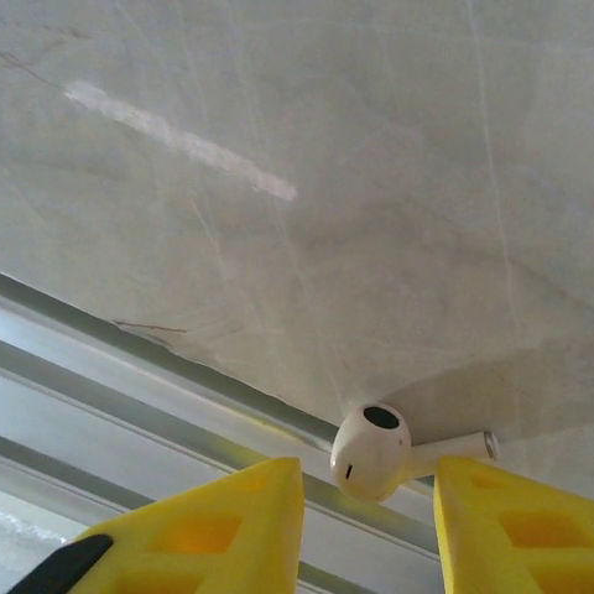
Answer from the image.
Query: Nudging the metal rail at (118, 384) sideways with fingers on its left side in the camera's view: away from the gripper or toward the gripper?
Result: Toward the gripper
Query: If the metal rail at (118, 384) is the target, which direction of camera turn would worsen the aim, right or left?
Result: Right
